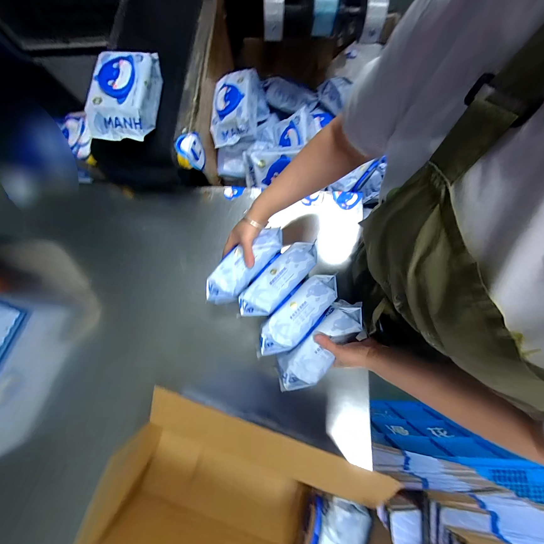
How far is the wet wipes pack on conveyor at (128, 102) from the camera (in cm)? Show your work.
Endpoints: (120, 51), (120, 141)
True size ≈ 20.0 cm
Apparent size = 141 - 51 = 90 px
Focal length ≈ 230 px
Depth = focal length * true size / apparent size = 230 * 20.0 / 90 = 51.1 cm
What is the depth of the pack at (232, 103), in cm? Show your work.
Endpoints: (237, 71), (232, 145)
True size ≈ 21.1 cm
Apparent size = sqrt((237 - 232)^2 + (145 - 71)^2) = 74 px
Depth = focal length * true size / apparent size = 230 * 21.1 / 74 = 65.6 cm
